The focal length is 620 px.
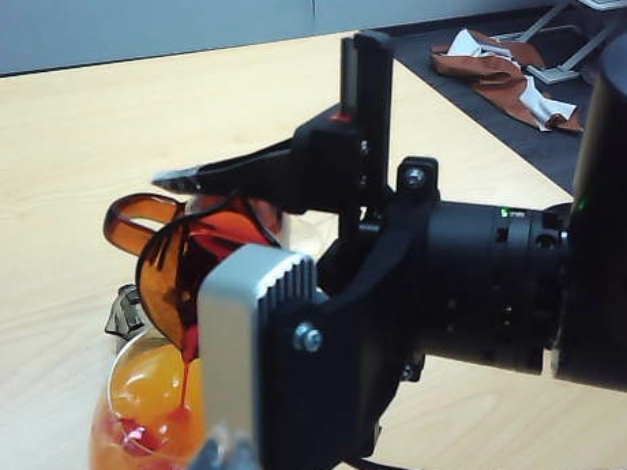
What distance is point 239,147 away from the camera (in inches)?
28.00

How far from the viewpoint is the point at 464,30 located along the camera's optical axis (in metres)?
3.053

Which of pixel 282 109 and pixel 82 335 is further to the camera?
pixel 282 109

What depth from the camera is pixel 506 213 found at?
0.219 meters

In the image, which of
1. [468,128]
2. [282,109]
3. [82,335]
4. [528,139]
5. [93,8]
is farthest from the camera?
[528,139]

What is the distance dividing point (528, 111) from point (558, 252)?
2.781 m

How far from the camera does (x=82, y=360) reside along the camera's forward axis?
472 millimetres

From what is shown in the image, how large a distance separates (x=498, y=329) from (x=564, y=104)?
2.855 meters

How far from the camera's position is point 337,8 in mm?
2633

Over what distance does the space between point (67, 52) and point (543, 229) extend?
2093mm

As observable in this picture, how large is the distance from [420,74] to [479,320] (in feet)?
9.179

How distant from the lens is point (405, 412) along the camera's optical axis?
1.664 feet

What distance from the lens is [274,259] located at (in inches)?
6.02

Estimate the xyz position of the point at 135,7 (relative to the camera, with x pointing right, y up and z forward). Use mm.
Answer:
(-597, 765, 2039)

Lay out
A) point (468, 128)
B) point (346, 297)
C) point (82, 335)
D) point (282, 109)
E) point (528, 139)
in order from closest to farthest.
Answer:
point (346, 297), point (82, 335), point (282, 109), point (468, 128), point (528, 139)

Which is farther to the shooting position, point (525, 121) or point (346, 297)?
point (525, 121)

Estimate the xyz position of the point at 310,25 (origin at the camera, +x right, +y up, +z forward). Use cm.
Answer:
(-1.5, 88.6, 259.2)

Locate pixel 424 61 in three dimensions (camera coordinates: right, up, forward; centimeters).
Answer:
(52.8, 82.6, 296.1)

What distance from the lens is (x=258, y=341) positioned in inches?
5.62

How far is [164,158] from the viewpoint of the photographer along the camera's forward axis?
66.6cm

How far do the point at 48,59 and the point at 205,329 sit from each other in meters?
2.102

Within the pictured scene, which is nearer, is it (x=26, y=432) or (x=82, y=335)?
(x=26, y=432)

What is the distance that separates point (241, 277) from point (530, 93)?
2925 mm
